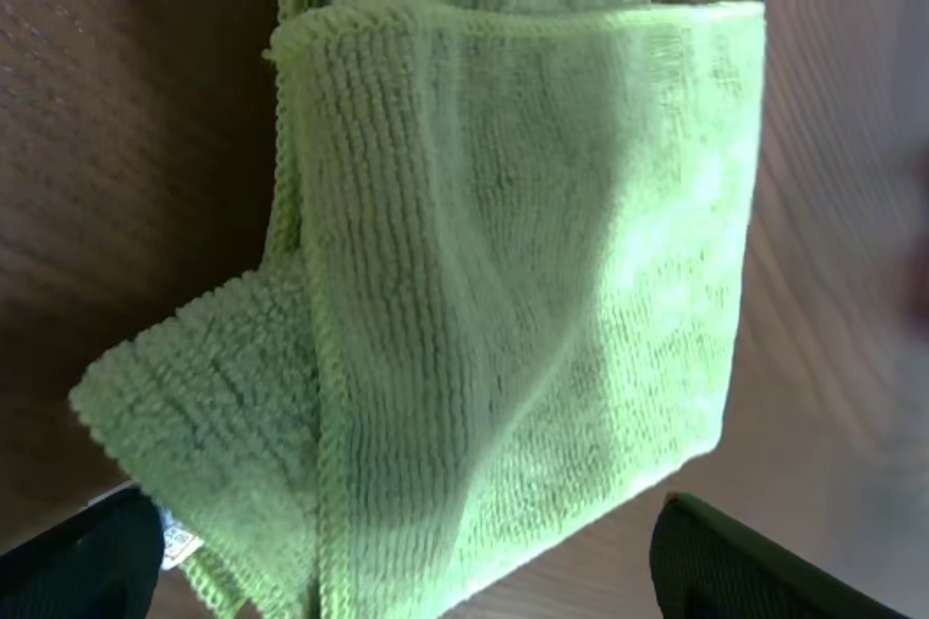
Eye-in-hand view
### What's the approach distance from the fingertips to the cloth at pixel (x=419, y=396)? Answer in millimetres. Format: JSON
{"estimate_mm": 14}

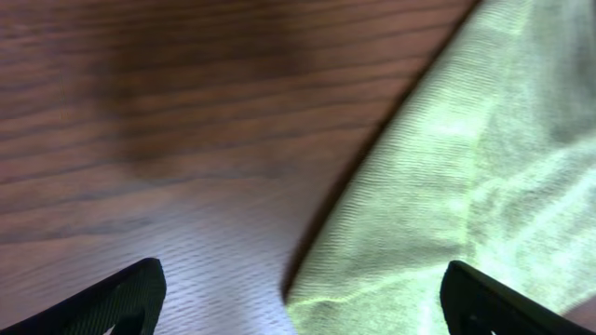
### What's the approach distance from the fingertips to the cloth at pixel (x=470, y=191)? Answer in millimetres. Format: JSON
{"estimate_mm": 122}

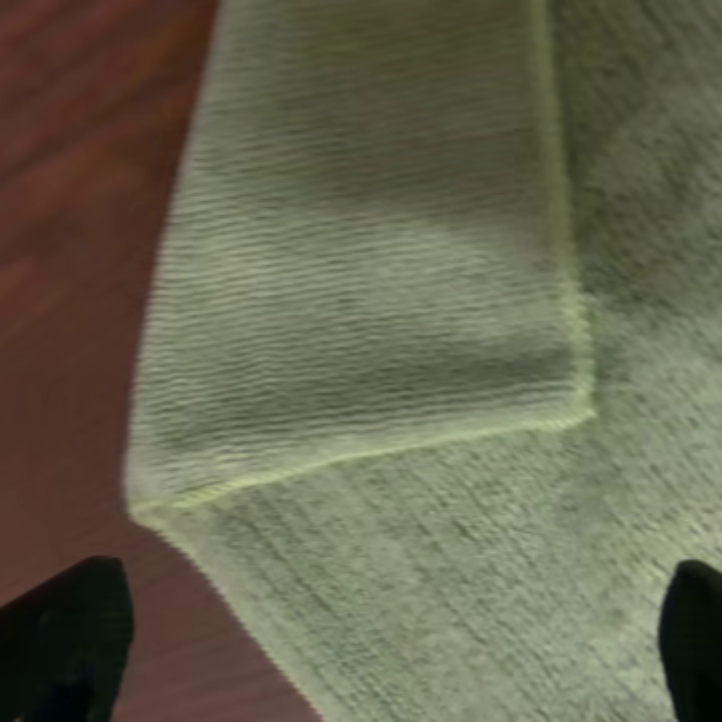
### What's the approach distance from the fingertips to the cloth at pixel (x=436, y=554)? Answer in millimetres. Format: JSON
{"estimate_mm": 67}

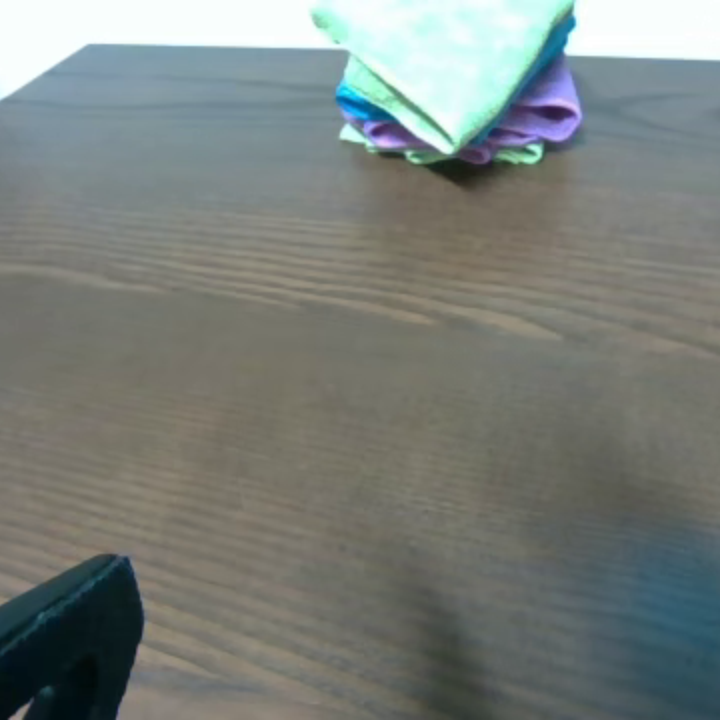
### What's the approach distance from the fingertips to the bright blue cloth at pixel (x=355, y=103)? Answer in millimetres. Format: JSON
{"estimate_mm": 384}

